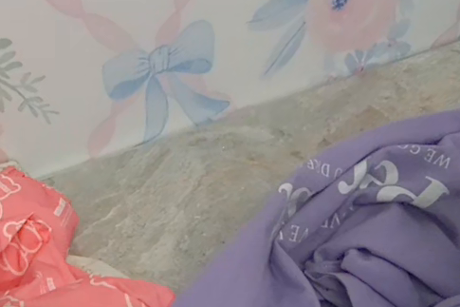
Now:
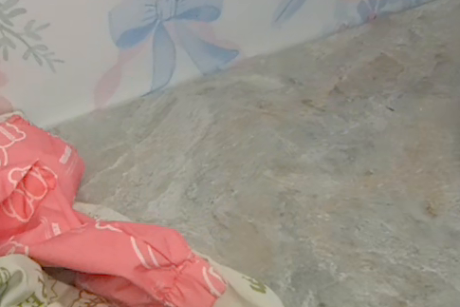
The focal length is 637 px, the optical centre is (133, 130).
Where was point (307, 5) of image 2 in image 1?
[296, 58]
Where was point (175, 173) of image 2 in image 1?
[168, 225]
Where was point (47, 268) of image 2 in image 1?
out of view
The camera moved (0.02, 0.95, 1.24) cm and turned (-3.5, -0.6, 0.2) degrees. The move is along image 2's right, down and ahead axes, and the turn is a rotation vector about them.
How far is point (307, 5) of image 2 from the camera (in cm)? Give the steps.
In image 1: (296, 58)
Lens distortion: small, but non-square pixels can throw off triangulation
Depth by eye ≈ 78.4 cm
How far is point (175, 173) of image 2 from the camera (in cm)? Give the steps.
In image 1: (168, 225)
Lens distortion: small, but non-square pixels can throw off triangulation
Depth by eye ≈ 58.9 cm
